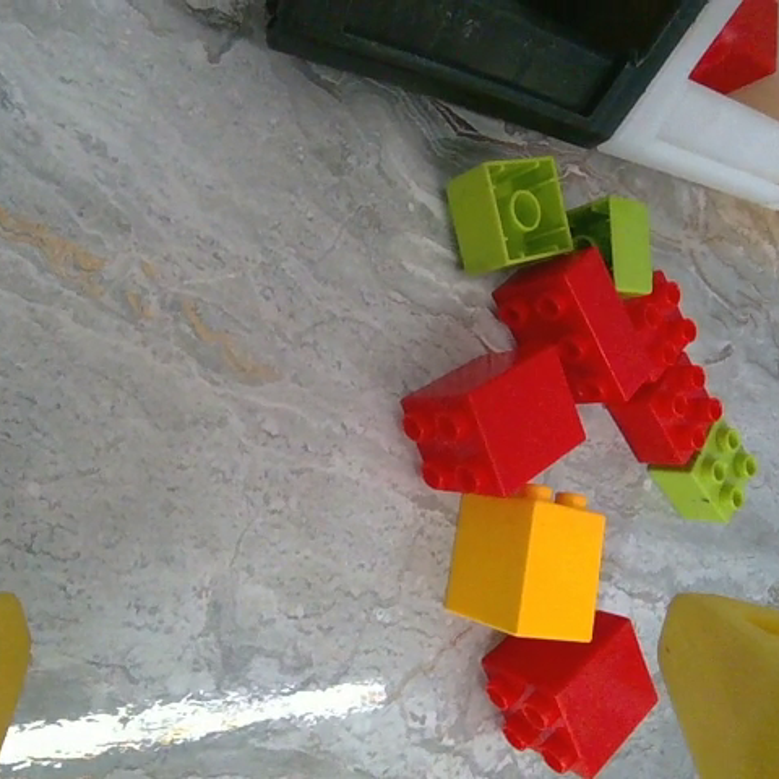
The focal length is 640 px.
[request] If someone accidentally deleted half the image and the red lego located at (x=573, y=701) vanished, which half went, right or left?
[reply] Right.
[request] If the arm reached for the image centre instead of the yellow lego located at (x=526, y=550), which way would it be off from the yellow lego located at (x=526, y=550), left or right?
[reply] Left.
